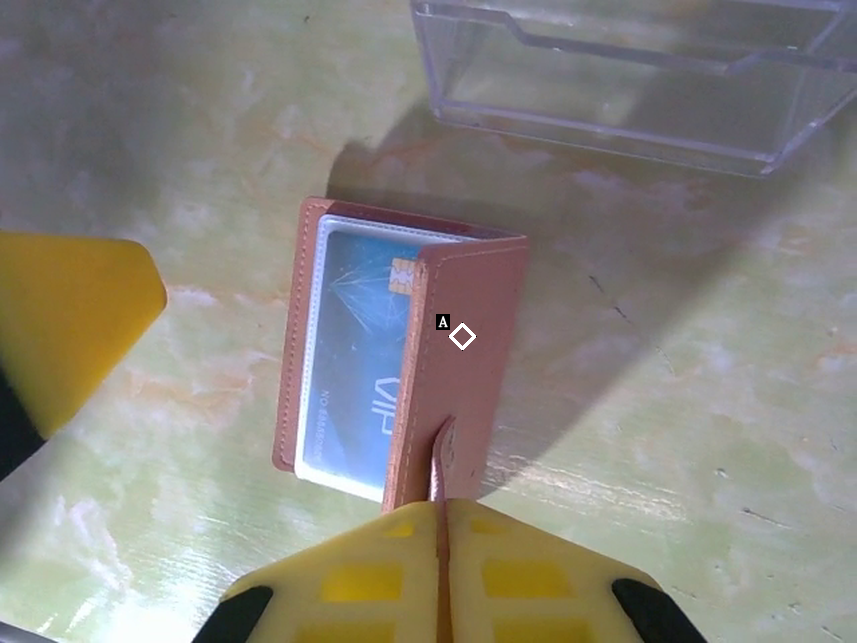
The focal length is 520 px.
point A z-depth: 122 mm.
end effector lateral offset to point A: 5 mm right.
